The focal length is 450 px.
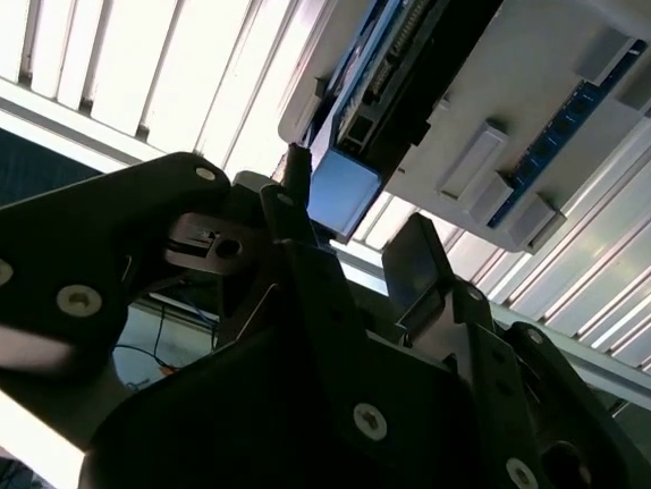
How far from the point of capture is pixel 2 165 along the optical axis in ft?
4.016

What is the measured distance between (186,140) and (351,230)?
0.195 metres

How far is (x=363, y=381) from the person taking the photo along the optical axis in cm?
7.2

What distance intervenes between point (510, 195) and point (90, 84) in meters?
0.287

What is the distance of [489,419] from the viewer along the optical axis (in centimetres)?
7.7

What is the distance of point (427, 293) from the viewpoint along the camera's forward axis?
4.99 inches

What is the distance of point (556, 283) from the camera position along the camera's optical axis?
1.205 ft

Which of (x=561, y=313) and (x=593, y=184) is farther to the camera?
(x=561, y=313)

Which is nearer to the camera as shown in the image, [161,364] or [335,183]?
[335,183]

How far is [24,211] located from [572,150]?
316 millimetres

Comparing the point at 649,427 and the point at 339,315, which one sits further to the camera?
the point at 649,427

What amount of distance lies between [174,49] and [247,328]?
0.241m

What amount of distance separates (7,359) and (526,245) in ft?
1.036

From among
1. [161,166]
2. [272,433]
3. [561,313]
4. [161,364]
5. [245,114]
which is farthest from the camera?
[161,364]

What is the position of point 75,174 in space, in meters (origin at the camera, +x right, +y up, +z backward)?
(-0.691, 0.194, -1.224)

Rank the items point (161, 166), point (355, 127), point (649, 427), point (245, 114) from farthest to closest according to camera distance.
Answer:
1. point (649, 427)
2. point (245, 114)
3. point (355, 127)
4. point (161, 166)

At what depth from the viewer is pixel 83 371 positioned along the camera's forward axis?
2.59 inches

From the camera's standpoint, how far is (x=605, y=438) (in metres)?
0.091

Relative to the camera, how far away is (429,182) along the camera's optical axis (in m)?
0.313

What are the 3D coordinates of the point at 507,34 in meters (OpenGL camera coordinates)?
(0.108, 0.124, -0.262)

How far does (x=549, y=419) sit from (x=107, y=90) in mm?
308

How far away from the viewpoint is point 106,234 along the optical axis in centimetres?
8.0

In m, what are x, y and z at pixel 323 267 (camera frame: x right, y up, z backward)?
(0.000, -0.005, -0.093)
